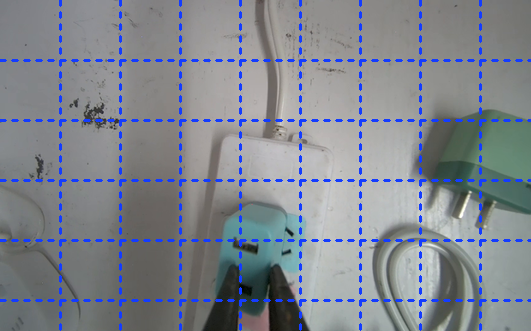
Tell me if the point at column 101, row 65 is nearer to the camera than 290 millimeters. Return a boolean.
True
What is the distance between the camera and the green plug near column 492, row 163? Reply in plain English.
The distance from the camera to the green plug near column 492, row 163 comes out to 123 millimeters.
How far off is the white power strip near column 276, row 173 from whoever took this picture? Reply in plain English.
The distance from the camera to the white power strip near column 276, row 173 is 140 millimeters.
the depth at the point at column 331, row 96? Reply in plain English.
In this image, the depth of the point at column 331, row 96 is roughly 163 millimeters.
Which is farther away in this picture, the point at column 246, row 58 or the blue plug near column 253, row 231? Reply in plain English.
Out of the point at column 246, row 58 and the blue plug near column 253, row 231, the one further from the camera is the point at column 246, row 58.
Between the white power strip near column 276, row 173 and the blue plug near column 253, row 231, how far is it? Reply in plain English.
The straight-line distance between the blue plug near column 253, row 231 and the white power strip near column 276, row 173 is 51 millimeters.
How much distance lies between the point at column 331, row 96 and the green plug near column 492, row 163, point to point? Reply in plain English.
In the real scene, the point at column 331, row 96 and the green plug near column 492, row 163 are separated by 98 millimeters, point to point.
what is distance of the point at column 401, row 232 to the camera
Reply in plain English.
The point at column 401, row 232 has a depth from the camera of 152 millimeters.
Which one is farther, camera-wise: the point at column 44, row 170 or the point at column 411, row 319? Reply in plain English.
Of the point at column 44, row 170 and the point at column 411, row 319, the one sitting further away is the point at column 44, row 170.
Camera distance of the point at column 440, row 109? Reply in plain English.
From the viewpoint of this photo, the point at column 440, row 109 is 150 millimeters away.
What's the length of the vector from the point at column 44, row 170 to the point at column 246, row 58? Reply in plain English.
The point at column 246, row 58 lies at a distance from the point at column 44, row 170 of about 249 millimeters.
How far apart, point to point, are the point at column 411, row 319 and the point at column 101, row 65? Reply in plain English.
The actual distance between the point at column 411, row 319 and the point at column 101, row 65 is close to 334 millimeters.
